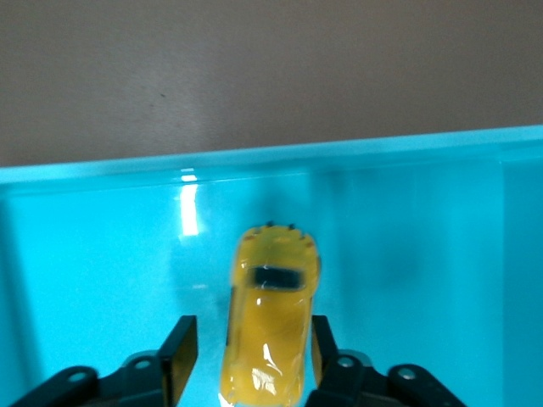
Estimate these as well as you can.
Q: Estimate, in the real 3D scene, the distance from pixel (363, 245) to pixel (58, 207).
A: 18 cm.
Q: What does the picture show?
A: A yellow toy car sits in a bright blue bin between two black gripper fingers, with a plain grey-brown surface beyond.
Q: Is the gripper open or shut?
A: Open
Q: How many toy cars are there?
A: One toy car
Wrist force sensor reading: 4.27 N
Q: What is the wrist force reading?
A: The wrist force sensor reads 4.27 N.
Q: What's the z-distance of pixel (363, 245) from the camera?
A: 20 cm.
